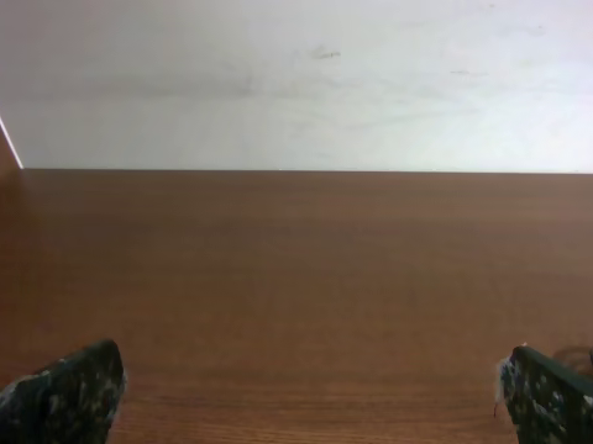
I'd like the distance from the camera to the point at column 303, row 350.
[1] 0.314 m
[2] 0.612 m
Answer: [1]
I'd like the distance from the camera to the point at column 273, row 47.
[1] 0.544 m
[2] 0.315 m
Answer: [1]
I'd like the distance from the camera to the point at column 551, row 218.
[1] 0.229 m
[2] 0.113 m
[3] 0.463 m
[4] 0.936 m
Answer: [3]
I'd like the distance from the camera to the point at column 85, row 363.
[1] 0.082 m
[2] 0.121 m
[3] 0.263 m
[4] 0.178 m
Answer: [1]
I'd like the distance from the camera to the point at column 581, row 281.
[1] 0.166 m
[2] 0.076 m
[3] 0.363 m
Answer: [3]
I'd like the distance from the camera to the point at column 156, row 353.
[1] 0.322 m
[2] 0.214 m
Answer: [1]
